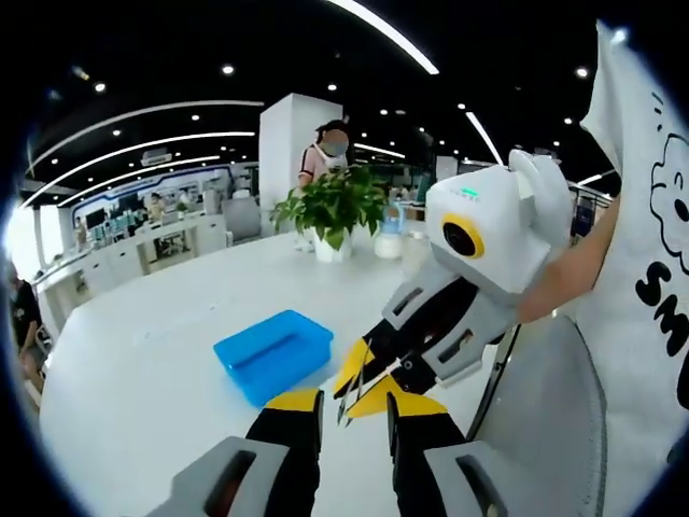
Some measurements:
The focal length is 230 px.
Range to the surface at (190, 280)?
(A) 644mm
(B) 333mm
=> A
Less than 930mm from the camera: is that where the potted plant at (335, 210) is?
(A) Yes
(B) No
=> A
Find the depth of the surface at (366, 467).
(A) 32mm
(B) 107mm
(C) 59mm
(D) 197mm
=> D
Camera distance of the surface at (296, 165)?
(A) 2637mm
(B) 5170mm
=> A
